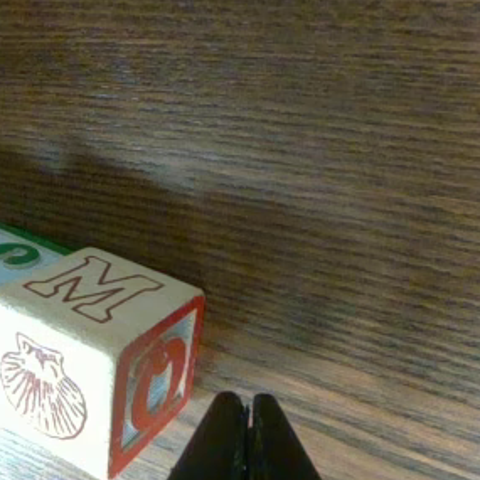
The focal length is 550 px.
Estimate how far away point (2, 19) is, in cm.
12.2
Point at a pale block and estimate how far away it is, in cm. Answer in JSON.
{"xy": [96, 322], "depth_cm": 9.7}
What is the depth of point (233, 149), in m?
0.10
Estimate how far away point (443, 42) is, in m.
0.09
